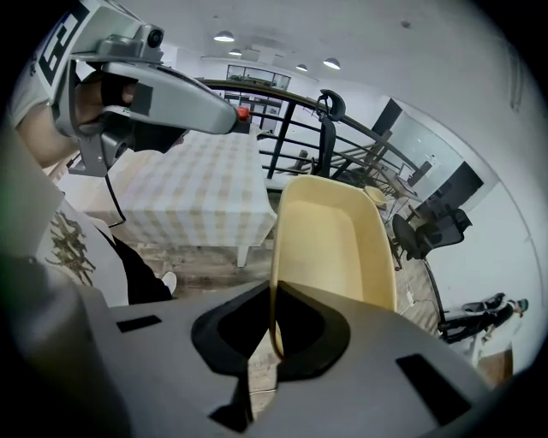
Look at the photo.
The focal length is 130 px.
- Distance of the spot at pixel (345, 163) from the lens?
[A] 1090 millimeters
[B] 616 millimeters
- A
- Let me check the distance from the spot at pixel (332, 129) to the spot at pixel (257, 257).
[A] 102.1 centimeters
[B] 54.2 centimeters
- A
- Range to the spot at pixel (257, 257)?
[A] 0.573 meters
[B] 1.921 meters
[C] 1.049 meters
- C
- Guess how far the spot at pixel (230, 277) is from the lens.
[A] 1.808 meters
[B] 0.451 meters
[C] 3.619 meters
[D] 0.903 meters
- D
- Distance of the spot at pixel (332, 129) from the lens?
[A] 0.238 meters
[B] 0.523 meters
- B
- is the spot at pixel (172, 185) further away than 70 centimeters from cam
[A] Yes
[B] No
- B
